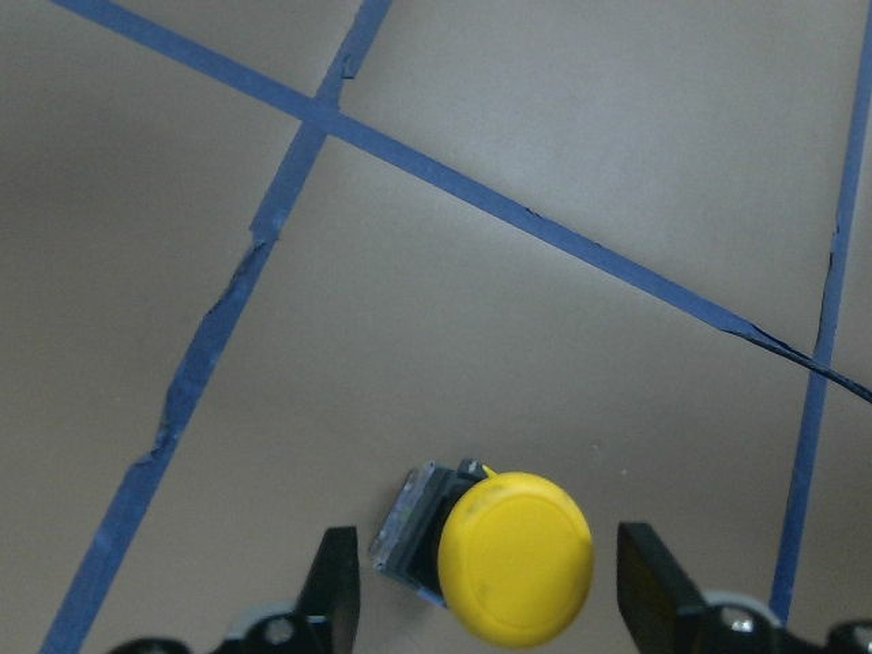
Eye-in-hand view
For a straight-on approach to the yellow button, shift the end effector 6 mm to the right and 10 mm up.
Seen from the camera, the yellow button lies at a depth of 144 mm.
